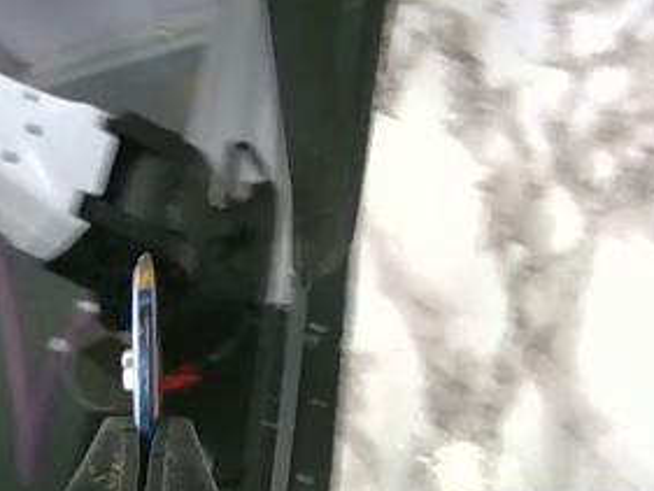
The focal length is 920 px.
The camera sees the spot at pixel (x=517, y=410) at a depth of forty-four centimetres.
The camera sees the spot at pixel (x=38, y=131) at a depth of forty centimetres.
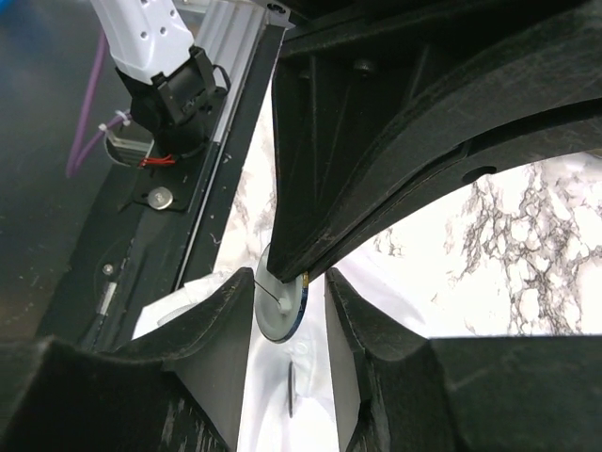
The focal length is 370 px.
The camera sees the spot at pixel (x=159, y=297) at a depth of forty-one centimetres.
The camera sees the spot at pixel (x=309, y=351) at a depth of twenty-eight centimetres.
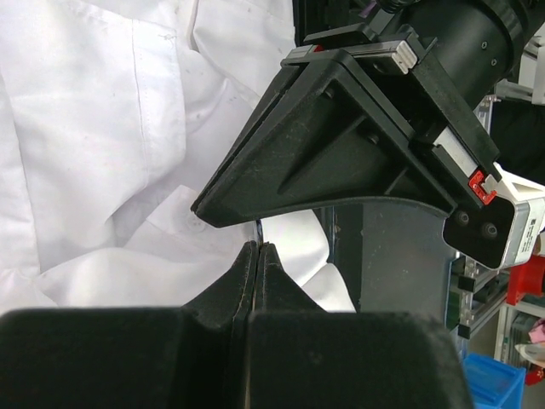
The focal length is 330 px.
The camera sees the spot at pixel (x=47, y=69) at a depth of eighteen centimetres.
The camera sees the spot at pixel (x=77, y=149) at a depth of nineteen centimetres.
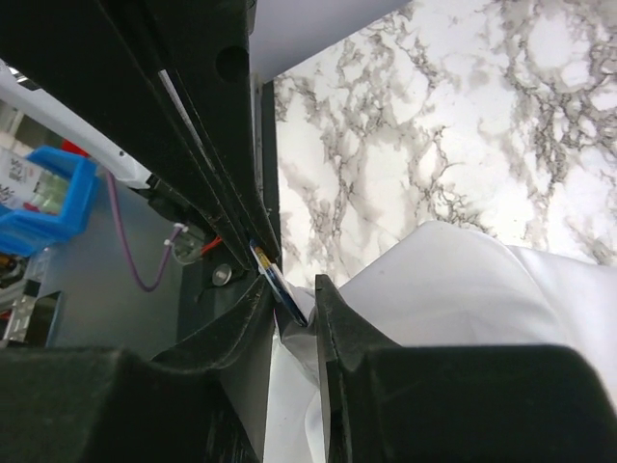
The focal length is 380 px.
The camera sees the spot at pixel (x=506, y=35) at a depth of forty-three centimetres.
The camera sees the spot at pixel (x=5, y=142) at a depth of seventy-four centimetres.
